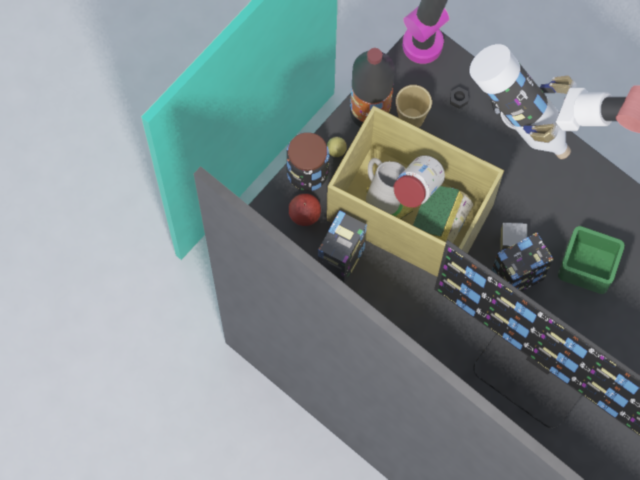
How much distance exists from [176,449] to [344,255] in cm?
114.2

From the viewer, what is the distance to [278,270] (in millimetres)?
3525

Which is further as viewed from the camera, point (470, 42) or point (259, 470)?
point (470, 42)

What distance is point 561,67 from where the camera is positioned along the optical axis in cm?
488.2

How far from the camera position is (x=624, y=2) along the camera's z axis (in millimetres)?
4941

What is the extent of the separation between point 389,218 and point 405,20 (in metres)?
0.48

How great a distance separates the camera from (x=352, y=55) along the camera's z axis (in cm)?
488.9

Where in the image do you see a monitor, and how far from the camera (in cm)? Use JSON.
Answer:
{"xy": [536, 349], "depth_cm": 357.7}

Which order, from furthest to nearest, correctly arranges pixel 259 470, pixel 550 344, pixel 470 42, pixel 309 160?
pixel 470 42 → pixel 259 470 → pixel 309 160 → pixel 550 344

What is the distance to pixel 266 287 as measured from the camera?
3.73 m

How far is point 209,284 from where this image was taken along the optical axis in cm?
469.1

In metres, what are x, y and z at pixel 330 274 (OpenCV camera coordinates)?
(0.020, 0.065, 3.325)

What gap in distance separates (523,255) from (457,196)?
0.639 feet

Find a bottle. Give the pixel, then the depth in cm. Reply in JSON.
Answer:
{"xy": [517, 95], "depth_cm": 343.6}

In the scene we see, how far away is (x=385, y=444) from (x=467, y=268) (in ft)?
2.86

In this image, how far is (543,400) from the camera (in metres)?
3.70

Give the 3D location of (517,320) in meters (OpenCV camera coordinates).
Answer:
(0.389, 0.159, 3.499)

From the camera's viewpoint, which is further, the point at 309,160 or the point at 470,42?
the point at 470,42

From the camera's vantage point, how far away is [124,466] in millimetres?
4544
